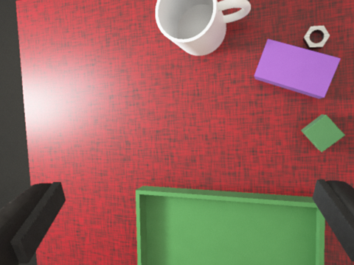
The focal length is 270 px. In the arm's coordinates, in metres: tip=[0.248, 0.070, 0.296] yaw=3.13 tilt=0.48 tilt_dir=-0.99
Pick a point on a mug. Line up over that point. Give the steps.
Mug: pixel (195, 20)
Going straight down, the gripper lands at: (251, 127)
Gap right in the image ≈ -0.079 m
Gap up in the image ≈ 0.156 m
Image right, in the arm's axes = (cos(yaw), sin(yaw)) = (cos(3.13), sin(3.13)) = (-1.000, 0.012)
Image up, in the arm's axes = (-sin(yaw), cos(yaw)) = (-0.012, -1.000)
Move = gap right · image right + gap up · image up = -0.079 · (-1.000, 0.012) + 0.156 · (-0.012, -1.000) = (0.077, -0.157) m
Goal = tip + move = (0.248, 0.070) + (0.077, -0.157) = (0.325, -0.087) m
Length of the move = √(0.077² + (-0.157)²) = 0.175 m
Already lined up (within 0.02 m)? 0.175 ≥ 0.02, so no
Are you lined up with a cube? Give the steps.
Cube: pixel (322, 133)
Going straight down, the gripper lands at: (251, 127)
Gap right in the image ≈ 0.086 m
Gap up in the image ≈ -0.004 m
Image right, in the arm's axes = (cos(yaw), sin(yaw)) = (cos(3.13), sin(3.13)) = (-1.000, 0.012)
Image up, in the arm's axes = (-sin(yaw), cos(yaw)) = (-0.012, -1.000)
Move = gap right · image right + gap up · image up = 0.086 · (-1.000, 0.012) + (-0.004) · (-0.012, -1.000) = (-0.086, 0.005) m
Goal = tip + move = (0.248, 0.070) + (-0.086, 0.005) = (0.162, 0.075) m
Length of the move = √((-0.086)² + 0.005²) = 0.086 m
Lined up (within 0.02 m)? 0.086 ≥ 0.02, so no
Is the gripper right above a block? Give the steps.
Block: pixel (296, 68)
Going straight down, the gripper lands at: (251, 127)
Gap right in the image ≈ 0.055 m
Gap up in the image ≈ 0.075 m
Image right, in the arm's axes = (cos(yaw), sin(yaw)) = (cos(3.13), sin(3.13)) = (-1.000, 0.012)
Image up, in the arm's axes = (-sin(yaw), cos(yaw)) = (-0.012, -1.000)
Move = gap right · image right + gap up · image up = 0.055 · (-1.000, 0.012) + 0.075 · (-0.012, -1.000) = (-0.056, -0.074) m
Goal = tip + move = (0.248, 0.070) + (-0.056, -0.074) = (0.192, -0.004) m
Length of the move = √((-0.056)² + (-0.074)²) = 0.093 m
Lined up (within 0.02 m)? 0.093 ≥ 0.02, so no
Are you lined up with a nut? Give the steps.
Nut: pixel (318, 30)
Going straight down, the gripper lands at: (251, 127)
Gap right in the image ≈ 0.083 m
Gap up in the image ≈ 0.124 m
Image right, in the arm's axes = (cos(yaw), sin(yaw)) = (cos(3.13), sin(3.13)) = (-1.000, 0.012)
Image up, in the arm's axes = (-sin(yaw), cos(yaw)) = (-0.012, -1.000)
Move = gap right · image right + gap up · image up = 0.083 · (-1.000, 0.012) + 0.124 · (-0.012, -1.000) = (-0.084, -0.123) m
Goal = tip + move = (0.248, 0.070) + (-0.084, -0.123) = (0.164, -0.053) m
Length of the move = √((-0.084)² + (-0.123)²) = 0.149 m
Lined up (within 0.02 m)? 0.149 ≥ 0.02, so no
